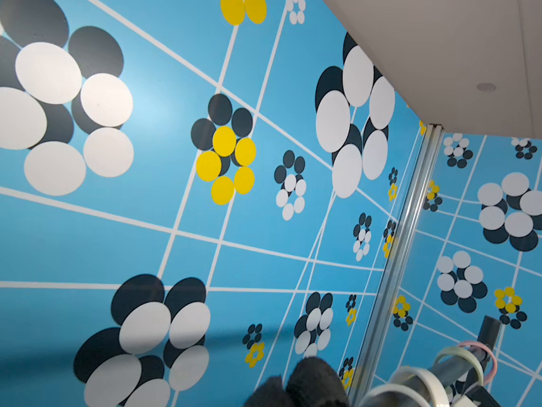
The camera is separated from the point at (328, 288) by 607 mm.
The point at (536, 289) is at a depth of 581 mm.
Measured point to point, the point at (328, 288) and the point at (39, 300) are 456 mm apart.
